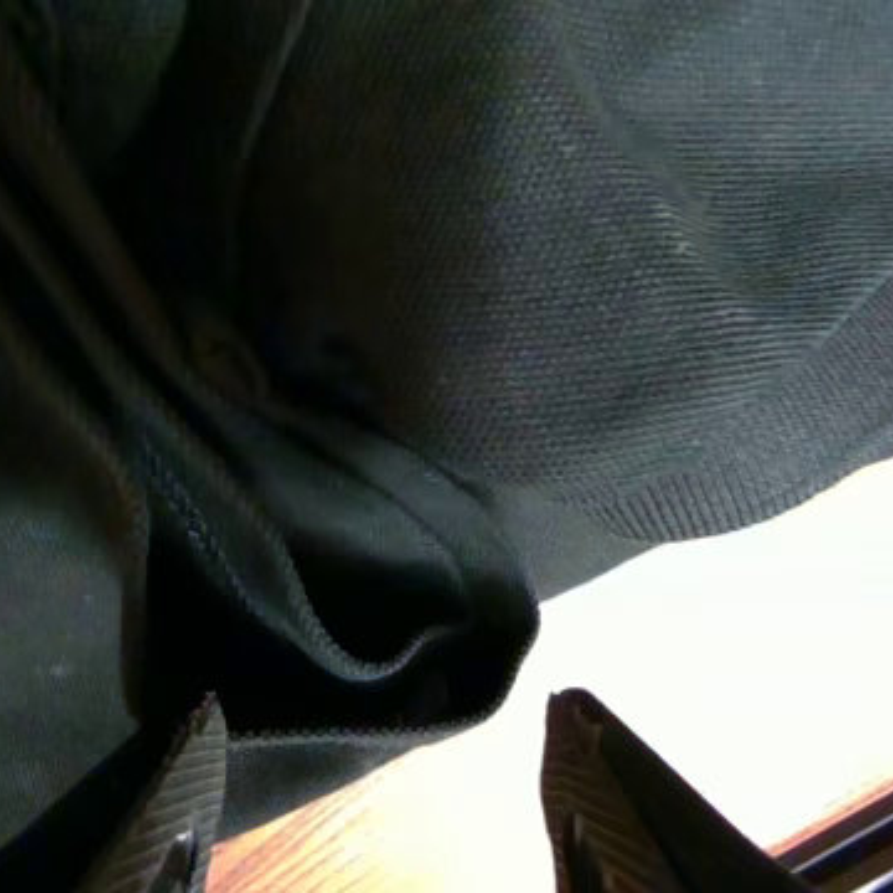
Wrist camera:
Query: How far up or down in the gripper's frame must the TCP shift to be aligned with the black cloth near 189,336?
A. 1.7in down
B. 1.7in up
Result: B.
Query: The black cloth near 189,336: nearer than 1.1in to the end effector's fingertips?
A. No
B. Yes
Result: A.
